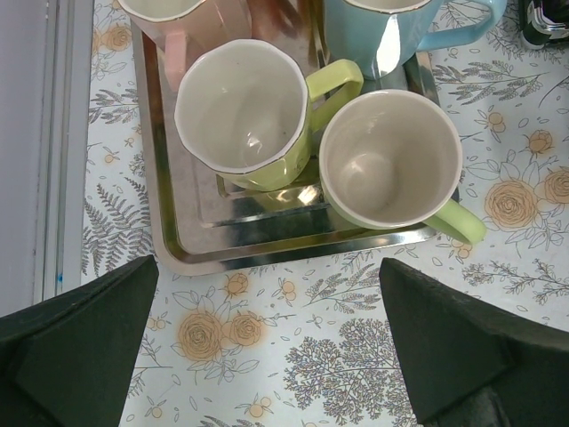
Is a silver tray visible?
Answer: yep
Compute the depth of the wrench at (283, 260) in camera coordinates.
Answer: This photo doesn't show any wrench.
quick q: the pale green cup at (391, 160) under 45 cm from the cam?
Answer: yep
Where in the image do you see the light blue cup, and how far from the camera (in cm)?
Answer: (378, 27), 24.0 cm
